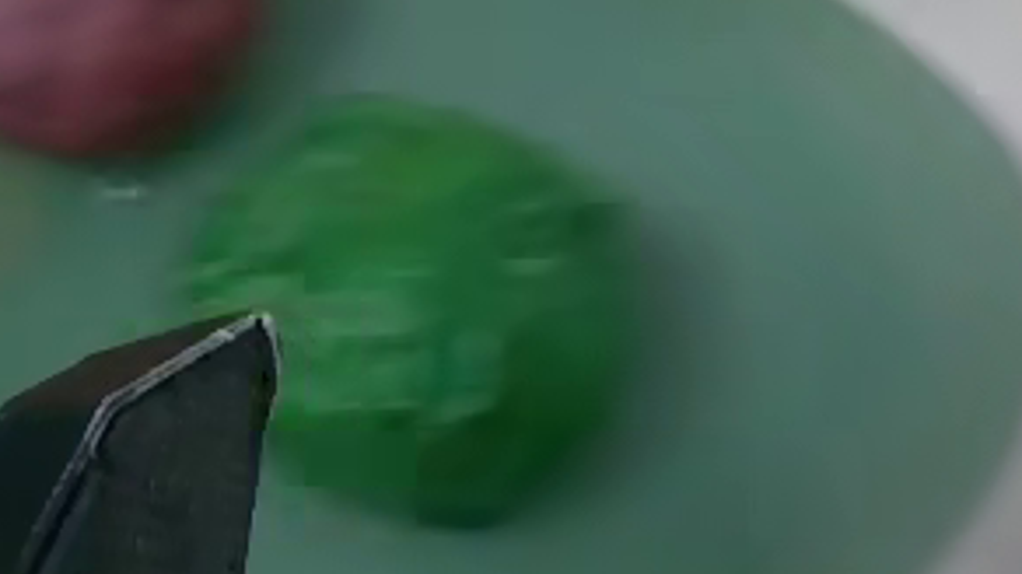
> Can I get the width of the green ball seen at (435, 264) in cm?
6
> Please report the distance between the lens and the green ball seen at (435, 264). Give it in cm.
17
